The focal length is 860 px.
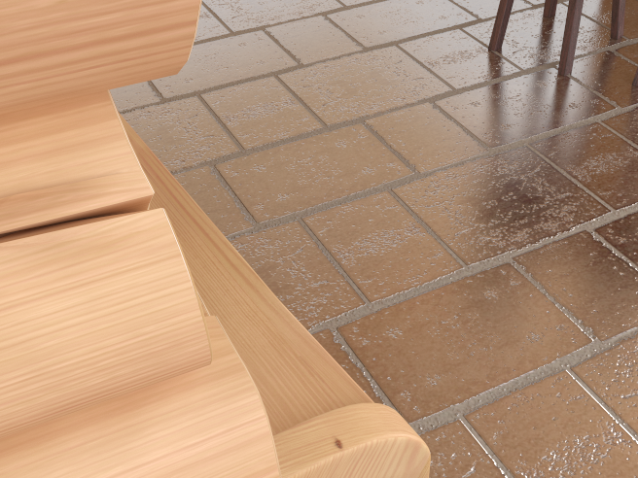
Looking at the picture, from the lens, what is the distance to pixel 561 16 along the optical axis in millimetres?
3517

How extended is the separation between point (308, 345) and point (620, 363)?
761 millimetres

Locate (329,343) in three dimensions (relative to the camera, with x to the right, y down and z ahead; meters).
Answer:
(0.03, 0.25, 2.10)

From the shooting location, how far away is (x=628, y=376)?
2.00 meters

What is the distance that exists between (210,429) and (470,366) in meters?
1.28

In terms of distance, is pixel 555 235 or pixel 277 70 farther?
pixel 277 70

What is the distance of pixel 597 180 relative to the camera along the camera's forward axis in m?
2.61

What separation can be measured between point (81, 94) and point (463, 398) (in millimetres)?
1470

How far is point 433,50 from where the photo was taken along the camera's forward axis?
3.30 meters

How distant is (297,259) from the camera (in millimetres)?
2349

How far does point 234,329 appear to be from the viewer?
6.13ft

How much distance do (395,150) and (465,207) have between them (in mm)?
361

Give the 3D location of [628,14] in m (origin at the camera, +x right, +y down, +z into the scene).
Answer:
(1.28, -0.93, 3.52)

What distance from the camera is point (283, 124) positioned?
114 inches

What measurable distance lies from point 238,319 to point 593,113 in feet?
5.33

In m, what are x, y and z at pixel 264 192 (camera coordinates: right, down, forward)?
(-0.16, -0.14, 2.59)

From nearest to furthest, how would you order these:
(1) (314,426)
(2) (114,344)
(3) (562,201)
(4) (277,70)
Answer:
(2) (114,344), (1) (314,426), (3) (562,201), (4) (277,70)

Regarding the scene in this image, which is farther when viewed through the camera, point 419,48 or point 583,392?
point 419,48

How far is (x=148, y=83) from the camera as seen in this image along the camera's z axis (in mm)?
3139

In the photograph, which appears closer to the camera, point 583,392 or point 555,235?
point 583,392

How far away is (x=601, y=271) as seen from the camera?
2.28 m

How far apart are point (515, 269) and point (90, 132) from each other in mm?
1749

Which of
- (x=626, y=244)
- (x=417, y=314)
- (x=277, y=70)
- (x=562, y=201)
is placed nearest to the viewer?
(x=417, y=314)
